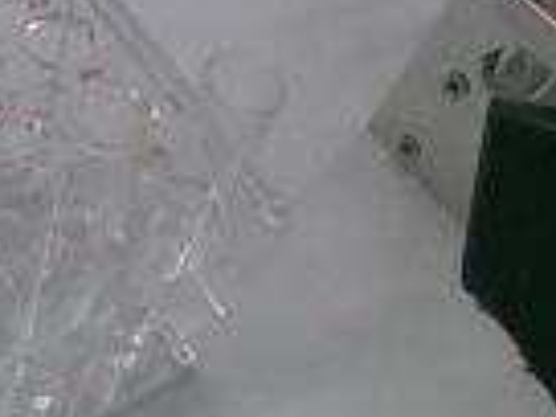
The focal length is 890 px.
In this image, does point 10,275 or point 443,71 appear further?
point 443,71

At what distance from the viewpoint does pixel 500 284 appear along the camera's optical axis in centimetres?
10.4

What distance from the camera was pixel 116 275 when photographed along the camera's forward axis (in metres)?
0.167

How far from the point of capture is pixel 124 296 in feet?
0.544

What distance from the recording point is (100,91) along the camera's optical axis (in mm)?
187

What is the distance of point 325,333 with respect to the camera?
260 millimetres

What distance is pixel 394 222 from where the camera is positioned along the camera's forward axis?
0.958ft

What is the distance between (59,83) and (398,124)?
141 mm

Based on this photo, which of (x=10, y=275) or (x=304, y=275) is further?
(x=304, y=275)

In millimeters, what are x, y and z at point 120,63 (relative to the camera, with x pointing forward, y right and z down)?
(194, -35, -32)

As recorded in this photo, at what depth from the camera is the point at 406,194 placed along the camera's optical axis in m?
0.300

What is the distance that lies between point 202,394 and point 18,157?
9.2 cm

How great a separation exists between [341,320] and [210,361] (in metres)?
0.042

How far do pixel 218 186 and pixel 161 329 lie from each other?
0.138 ft

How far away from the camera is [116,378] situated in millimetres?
220

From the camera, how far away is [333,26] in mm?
337

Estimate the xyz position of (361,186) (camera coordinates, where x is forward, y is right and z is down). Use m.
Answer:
(0.296, 0.025, -0.008)

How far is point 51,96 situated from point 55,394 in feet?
0.223

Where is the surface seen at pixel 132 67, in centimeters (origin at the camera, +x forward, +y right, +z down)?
(19.4, -3.2, -3.1)

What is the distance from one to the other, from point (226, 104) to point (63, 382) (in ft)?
0.294
